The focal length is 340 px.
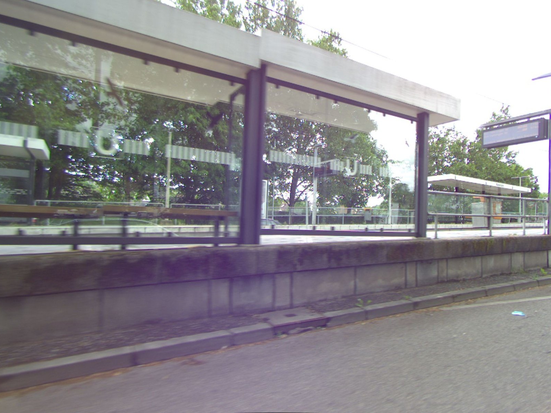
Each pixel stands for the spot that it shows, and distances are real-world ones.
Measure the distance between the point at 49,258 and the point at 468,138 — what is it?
51.7 m

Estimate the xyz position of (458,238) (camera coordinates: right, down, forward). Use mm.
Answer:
(3606, 609, 6629)

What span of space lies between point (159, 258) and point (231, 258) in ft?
2.90

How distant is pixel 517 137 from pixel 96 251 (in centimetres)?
1099

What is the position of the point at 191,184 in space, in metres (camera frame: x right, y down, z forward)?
(-6.82, -1.73, 27.74)

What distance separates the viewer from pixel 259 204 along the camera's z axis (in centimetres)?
460

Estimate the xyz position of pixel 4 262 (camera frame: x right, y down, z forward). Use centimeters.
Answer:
(-245, 49, 309)

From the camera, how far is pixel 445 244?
20.9ft

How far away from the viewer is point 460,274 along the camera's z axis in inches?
270

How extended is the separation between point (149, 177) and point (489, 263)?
22.4 m

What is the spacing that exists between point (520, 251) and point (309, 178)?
32.2 feet

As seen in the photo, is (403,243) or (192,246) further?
(403,243)

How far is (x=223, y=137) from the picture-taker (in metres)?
23.1

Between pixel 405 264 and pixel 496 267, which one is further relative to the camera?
pixel 496 267

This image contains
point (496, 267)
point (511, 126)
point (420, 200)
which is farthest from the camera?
point (511, 126)

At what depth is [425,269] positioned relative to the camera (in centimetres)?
625

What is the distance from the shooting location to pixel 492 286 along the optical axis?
6346 mm

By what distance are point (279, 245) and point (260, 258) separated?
14.4 inches

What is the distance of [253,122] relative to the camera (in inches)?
181

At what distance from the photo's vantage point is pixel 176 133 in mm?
22885

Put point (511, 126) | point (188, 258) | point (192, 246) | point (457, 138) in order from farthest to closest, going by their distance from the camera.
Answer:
1. point (457, 138)
2. point (511, 126)
3. point (192, 246)
4. point (188, 258)

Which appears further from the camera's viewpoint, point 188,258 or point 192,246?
point 192,246

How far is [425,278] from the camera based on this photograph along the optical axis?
6265 mm
